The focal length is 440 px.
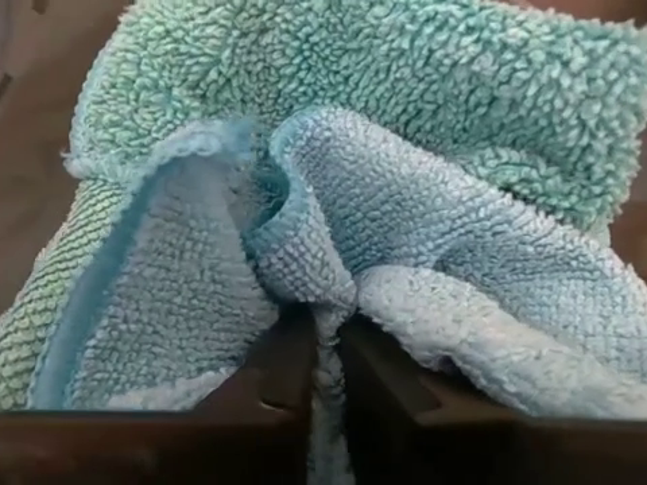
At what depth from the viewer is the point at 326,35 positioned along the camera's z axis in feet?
0.310

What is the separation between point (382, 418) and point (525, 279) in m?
0.042

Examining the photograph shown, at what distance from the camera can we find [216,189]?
0.083 m

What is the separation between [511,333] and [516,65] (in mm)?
53

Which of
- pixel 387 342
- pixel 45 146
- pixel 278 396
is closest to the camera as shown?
pixel 278 396

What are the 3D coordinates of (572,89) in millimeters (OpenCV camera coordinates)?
(49, -30, 90)

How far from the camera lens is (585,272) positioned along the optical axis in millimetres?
89

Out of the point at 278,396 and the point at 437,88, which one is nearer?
the point at 278,396

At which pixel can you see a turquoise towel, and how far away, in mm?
[392, 175], 91 mm

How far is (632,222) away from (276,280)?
0.113 meters

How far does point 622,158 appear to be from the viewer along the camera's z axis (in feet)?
0.306

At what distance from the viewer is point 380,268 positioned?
0.312 feet

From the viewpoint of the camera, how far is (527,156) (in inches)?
3.79

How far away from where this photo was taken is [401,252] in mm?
95

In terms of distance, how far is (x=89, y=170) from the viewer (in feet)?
0.313

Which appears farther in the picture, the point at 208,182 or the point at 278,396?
the point at 208,182

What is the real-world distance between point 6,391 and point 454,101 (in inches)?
4.28

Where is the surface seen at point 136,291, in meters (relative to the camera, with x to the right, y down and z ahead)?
(-0.035, 0.009, 0.080)
